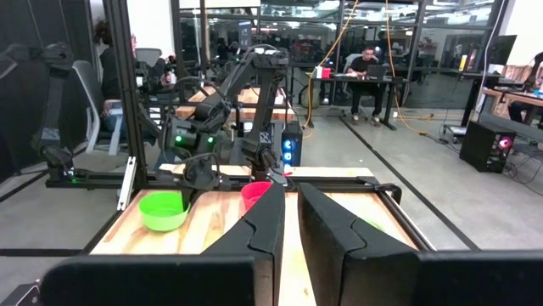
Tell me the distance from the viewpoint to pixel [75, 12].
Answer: The depth is 3.01m.
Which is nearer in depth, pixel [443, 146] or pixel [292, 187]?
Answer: The nearer one is pixel [292, 187].
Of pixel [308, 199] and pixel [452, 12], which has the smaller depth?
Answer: Pixel [308, 199].
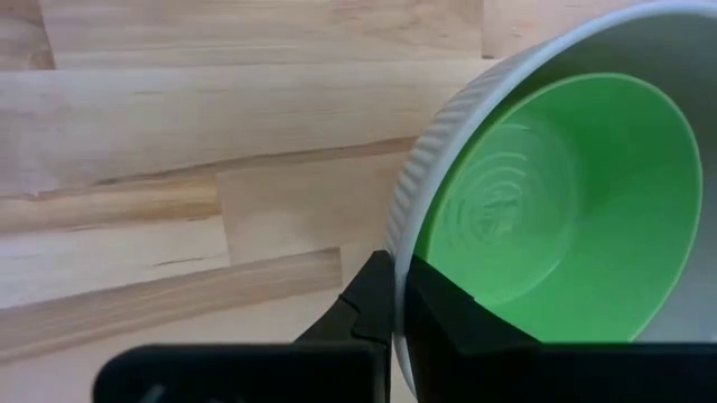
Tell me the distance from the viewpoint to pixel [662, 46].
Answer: The depth is 0.11m.
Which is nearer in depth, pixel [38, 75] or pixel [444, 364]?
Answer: The nearer one is pixel [444, 364].
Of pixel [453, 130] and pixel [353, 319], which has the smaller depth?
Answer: Pixel [353, 319].
